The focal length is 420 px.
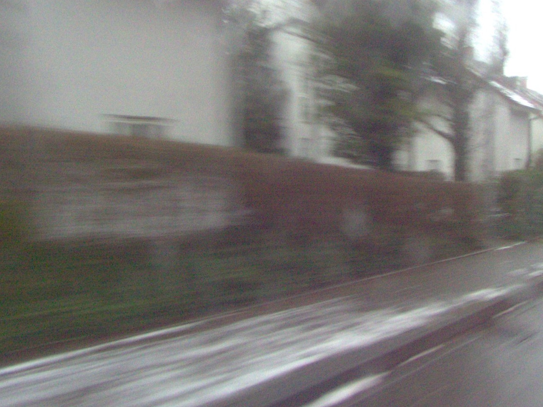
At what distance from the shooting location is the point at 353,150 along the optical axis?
7.82m

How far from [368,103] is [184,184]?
5.14 meters

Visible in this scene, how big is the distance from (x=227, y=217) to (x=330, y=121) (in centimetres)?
468

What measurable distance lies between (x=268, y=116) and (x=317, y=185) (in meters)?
10.6

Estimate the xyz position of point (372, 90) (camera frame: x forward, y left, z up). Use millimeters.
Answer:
(7792, -1928, 2063)

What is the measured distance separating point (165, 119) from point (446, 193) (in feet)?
16.6

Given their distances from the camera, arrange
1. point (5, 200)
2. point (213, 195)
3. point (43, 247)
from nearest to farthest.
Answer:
point (5, 200)
point (43, 247)
point (213, 195)

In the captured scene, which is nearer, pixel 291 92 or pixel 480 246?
pixel 480 246

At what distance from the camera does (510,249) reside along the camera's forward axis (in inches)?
312

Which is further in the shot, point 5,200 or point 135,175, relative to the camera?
point 135,175

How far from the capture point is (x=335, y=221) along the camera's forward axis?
5.96 meters

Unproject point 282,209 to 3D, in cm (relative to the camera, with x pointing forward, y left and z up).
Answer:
(512, -14, -8)

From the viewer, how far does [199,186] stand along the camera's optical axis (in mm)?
4253

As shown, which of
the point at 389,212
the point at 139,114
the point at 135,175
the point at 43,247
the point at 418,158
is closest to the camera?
the point at 43,247

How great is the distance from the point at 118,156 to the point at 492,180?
27.5 feet

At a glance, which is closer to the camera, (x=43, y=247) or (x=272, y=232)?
(x=43, y=247)

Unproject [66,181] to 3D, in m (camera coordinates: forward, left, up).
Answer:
(3.56, 1.66, 0.18)

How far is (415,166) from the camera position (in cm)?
1360

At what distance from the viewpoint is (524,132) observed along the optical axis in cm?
2043

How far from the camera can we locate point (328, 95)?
8537mm

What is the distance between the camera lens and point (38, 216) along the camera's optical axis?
139 inches

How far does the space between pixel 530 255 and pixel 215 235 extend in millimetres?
5991

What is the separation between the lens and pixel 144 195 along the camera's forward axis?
12.7 feet
